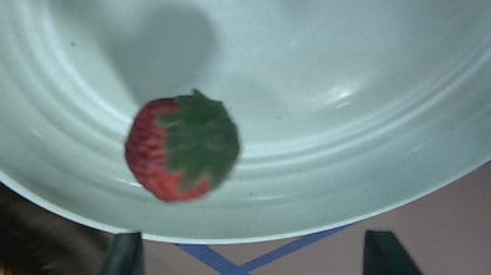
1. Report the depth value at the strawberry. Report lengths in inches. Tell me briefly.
In this image, the depth of the strawberry is roughly 6.4 inches.
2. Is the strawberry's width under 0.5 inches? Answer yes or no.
no
